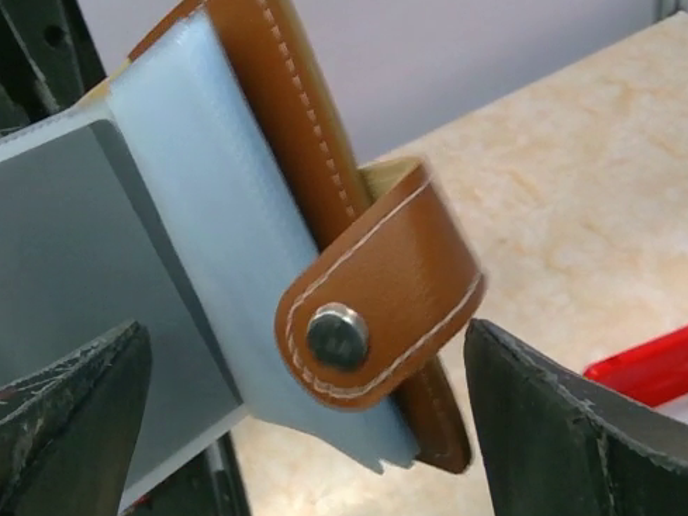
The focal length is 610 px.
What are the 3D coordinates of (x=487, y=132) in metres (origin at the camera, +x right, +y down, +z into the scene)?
(0.171, -0.150, 0.732)

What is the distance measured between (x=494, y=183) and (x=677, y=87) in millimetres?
240

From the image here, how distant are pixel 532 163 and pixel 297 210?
1.992 feet

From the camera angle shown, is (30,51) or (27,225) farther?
(30,51)

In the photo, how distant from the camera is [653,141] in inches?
25.50

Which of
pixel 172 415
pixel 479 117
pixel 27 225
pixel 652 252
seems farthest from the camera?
pixel 479 117

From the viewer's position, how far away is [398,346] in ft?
0.341

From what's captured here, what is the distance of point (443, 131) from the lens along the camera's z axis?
2.489 ft

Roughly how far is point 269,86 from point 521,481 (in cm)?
8.5

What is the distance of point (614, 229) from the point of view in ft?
1.914

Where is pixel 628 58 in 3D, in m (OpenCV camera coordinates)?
(0.350, -0.246, 0.753)

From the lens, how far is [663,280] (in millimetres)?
534

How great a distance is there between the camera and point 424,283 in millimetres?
104

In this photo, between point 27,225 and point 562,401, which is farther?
point 27,225

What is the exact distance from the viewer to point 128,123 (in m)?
0.131

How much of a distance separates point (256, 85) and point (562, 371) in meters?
0.075

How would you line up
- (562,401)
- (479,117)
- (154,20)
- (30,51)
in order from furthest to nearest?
1. (479,117)
2. (154,20)
3. (30,51)
4. (562,401)

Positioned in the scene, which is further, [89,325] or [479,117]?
[479,117]

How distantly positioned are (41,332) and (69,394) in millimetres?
47

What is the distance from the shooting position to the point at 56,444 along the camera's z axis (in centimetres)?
9.3

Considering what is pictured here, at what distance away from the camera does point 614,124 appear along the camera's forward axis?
68.2 cm

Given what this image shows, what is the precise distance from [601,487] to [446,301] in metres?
0.037

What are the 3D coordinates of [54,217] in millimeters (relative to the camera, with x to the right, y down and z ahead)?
(-67, -9, 137)
